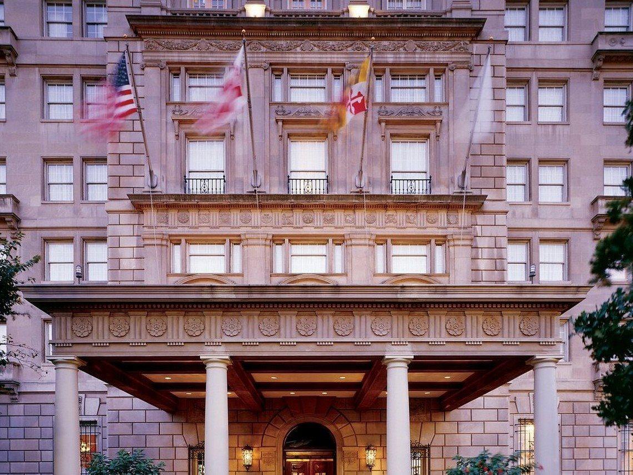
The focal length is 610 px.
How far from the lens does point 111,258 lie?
24234 mm

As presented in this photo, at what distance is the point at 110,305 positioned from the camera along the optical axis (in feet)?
51.4

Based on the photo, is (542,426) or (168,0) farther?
(168,0)

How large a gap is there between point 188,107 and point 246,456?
14.3m

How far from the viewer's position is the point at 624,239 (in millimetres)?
11957

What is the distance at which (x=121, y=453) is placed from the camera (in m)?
17.4

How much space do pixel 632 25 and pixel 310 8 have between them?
14900 millimetres

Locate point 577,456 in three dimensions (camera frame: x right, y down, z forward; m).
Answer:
(10.96, 9.21, 25.80)

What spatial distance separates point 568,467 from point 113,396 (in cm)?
1904

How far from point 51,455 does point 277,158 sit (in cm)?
1553

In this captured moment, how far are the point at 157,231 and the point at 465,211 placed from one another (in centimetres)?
1239

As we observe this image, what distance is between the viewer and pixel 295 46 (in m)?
25.1

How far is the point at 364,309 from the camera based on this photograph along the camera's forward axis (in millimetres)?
15987

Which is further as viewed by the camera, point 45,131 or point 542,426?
point 45,131

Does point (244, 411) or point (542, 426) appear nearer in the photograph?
point (542, 426)

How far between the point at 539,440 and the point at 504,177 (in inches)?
494

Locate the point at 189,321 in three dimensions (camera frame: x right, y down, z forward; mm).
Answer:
(-3328, 2202, 15817)

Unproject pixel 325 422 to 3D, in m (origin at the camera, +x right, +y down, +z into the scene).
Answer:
(0.38, 7.58, 24.81)

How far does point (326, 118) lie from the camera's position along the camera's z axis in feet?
82.3

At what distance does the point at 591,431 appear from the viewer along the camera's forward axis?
2589 cm

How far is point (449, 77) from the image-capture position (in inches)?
998
